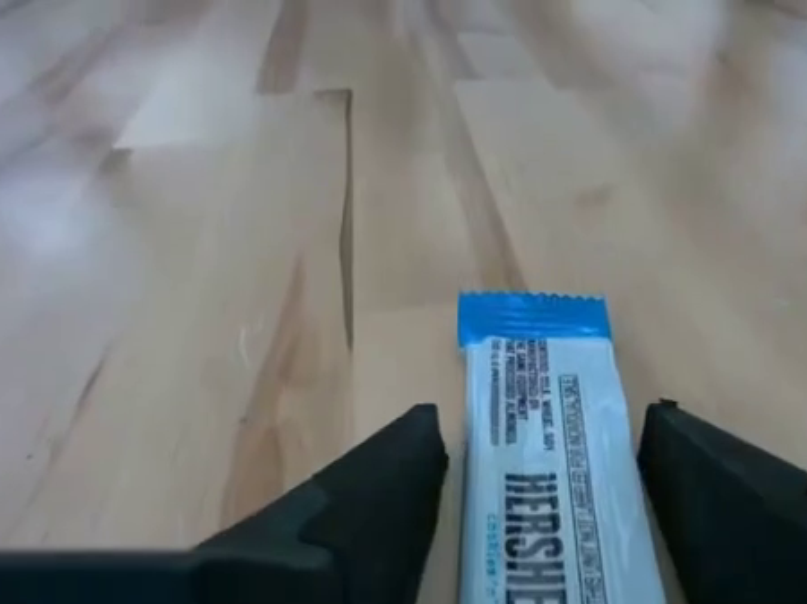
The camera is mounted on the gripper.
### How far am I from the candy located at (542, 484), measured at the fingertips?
2 cm

